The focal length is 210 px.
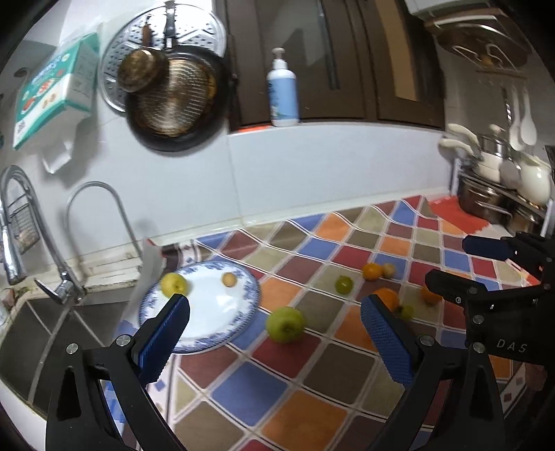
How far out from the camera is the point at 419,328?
8.92 inches

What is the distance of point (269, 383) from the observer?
0.662 feet

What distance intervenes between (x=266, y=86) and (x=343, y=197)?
329 millimetres

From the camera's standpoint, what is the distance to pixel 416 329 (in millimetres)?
226

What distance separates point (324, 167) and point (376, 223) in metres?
0.190

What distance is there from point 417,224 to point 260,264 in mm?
415

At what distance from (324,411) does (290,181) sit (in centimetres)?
42.5

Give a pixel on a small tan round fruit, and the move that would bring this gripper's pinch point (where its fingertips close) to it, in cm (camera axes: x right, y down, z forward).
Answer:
(229,279), offset (-7.8, 4.0, 22.4)

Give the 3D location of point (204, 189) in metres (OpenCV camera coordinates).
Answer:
(-0.149, -0.097, 0.428)

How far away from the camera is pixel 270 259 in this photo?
42.2cm

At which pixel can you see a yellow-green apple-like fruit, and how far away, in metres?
(173, 284), 0.322 metres

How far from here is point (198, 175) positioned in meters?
0.410

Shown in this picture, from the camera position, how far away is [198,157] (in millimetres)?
394

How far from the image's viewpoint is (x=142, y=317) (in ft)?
0.942

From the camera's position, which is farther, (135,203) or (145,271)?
(135,203)

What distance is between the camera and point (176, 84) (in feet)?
0.912

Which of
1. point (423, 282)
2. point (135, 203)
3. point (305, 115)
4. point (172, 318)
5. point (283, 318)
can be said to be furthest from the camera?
point (305, 115)

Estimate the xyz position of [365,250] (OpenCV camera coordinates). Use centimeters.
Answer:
(18.4, 3.0, 40.8)

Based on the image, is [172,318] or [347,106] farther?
[347,106]

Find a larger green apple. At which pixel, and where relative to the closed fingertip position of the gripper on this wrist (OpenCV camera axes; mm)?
(285,324), offset (13, 70, 105)
